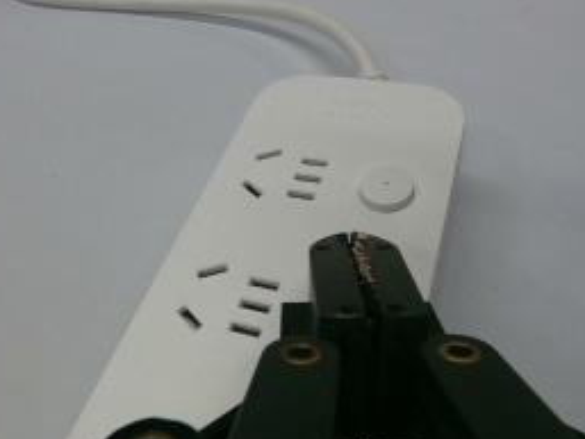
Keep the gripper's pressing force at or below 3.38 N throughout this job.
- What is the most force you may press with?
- 3.38 N
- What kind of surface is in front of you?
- a plain, pale grey surface
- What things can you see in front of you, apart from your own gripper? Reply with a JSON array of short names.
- ["power strip", "power cord"]
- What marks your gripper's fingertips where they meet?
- a rough, tan-coloured streak
